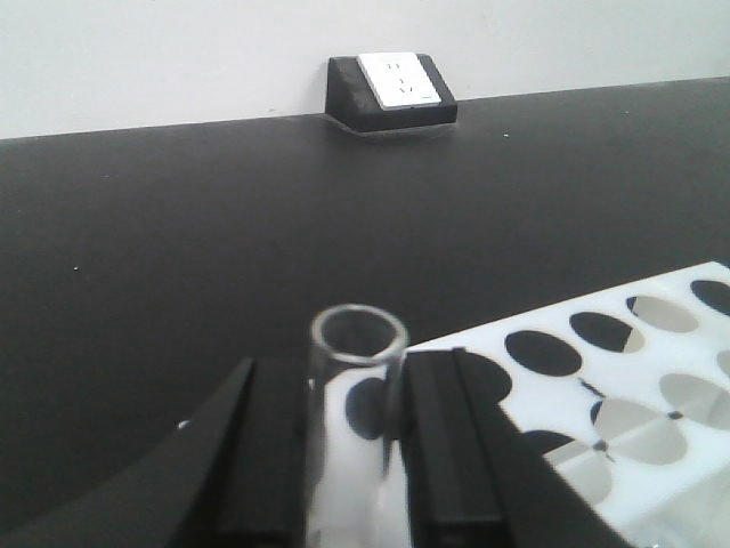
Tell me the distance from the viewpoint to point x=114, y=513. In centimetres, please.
7 centimetres
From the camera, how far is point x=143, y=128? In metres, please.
0.62 metres
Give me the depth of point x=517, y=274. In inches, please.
16 inches
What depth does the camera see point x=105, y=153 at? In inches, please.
22 inches
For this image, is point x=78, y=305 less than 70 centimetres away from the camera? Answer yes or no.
yes
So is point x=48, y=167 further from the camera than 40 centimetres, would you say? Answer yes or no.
yes
